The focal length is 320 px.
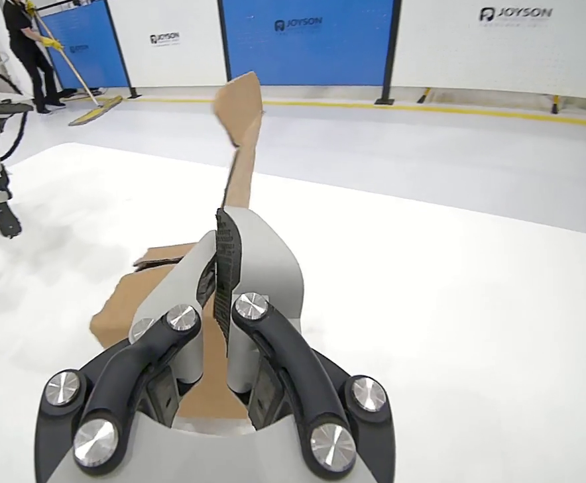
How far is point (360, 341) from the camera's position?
0.861ft

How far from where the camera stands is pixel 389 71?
2.555 meters

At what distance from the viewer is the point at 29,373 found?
9.02 inches

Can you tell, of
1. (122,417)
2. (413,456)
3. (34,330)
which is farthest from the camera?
(34,330)

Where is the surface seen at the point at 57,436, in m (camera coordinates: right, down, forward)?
(-0.045, 0.038, 0.053)

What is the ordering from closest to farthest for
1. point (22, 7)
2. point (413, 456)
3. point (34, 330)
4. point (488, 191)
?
1. point (413, 456)
2. point (34, 330)
3. point (488, 191)
4. point (22, 7)

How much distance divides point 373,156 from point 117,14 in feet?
9.181

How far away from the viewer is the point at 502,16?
2.140m

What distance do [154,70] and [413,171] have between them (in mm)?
2704

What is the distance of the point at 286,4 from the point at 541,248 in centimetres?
278.6

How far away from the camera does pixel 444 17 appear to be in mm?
2240

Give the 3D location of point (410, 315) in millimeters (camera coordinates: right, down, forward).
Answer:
(92, 62, 281)

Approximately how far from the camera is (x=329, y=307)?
28.7 centimetres

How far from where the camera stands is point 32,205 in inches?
16.84

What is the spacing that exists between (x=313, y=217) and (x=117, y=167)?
37.3cm

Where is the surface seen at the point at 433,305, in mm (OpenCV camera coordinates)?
(113, 54, 288)

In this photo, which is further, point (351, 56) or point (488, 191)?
point (351, 56)

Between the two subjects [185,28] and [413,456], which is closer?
[413,456]

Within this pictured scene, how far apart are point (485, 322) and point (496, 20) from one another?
105.67 inches

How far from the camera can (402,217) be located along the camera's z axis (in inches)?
15.03

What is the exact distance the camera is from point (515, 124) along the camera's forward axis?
88.36 inches

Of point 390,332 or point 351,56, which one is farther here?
point 351,56

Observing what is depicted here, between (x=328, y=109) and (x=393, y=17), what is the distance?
774 mm
